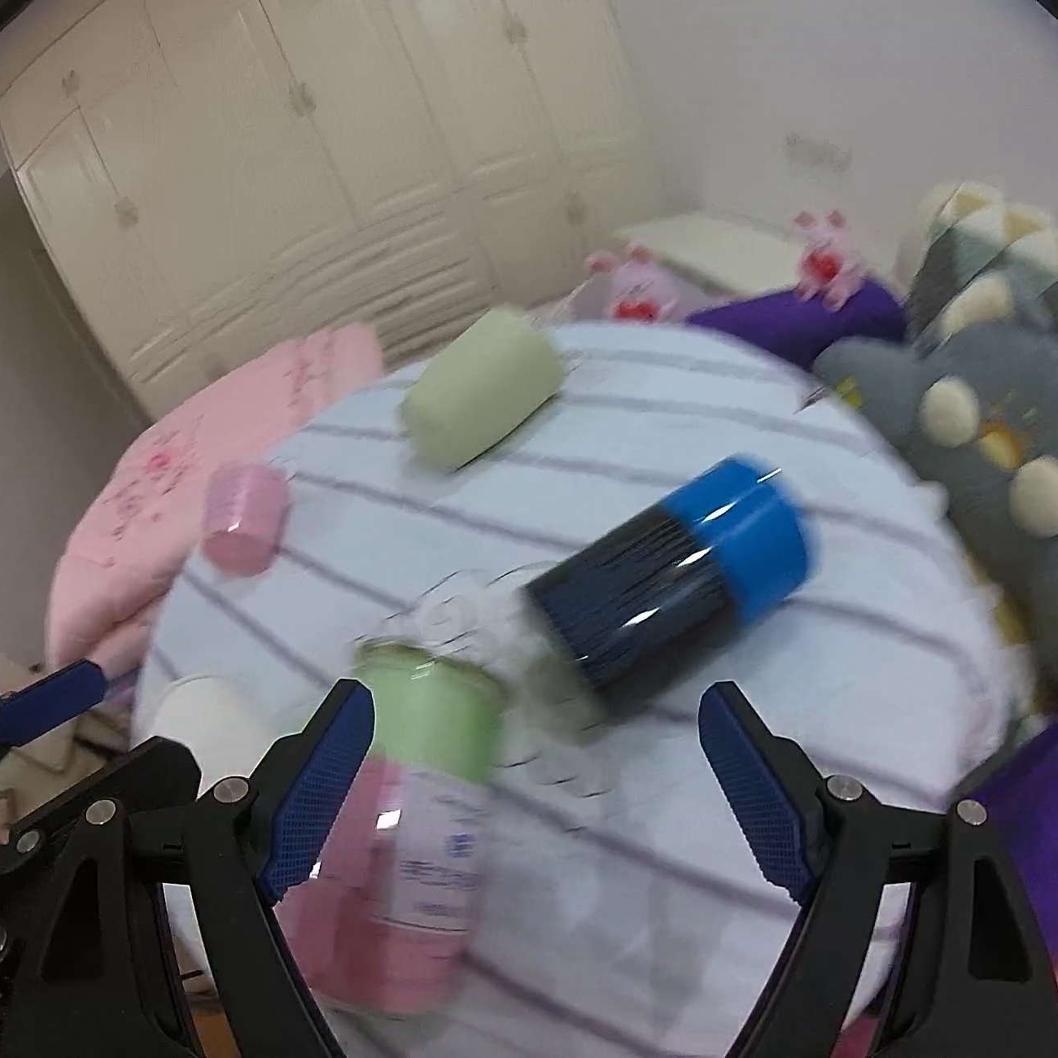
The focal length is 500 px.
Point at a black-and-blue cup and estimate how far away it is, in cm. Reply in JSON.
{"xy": [707, 560], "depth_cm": 16.7}
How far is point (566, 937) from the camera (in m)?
0.143
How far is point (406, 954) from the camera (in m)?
0.115
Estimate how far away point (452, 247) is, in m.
1.623
